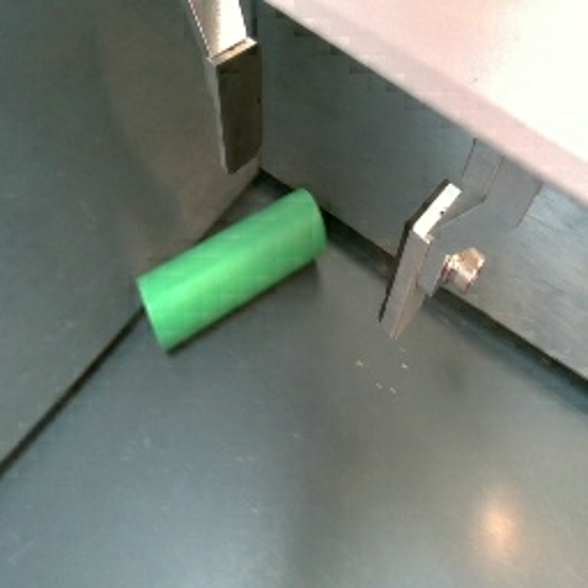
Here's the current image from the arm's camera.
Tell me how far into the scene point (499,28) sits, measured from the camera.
6.2 centimeters.
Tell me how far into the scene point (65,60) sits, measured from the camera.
17.7 centimeters.
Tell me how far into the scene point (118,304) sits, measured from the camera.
19.3 centimeters.
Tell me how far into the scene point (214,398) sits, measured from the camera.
18.5 centimeters.
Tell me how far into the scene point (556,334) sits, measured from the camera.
18.2 centimeters.
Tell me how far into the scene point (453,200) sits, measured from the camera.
10.6 centimeters.
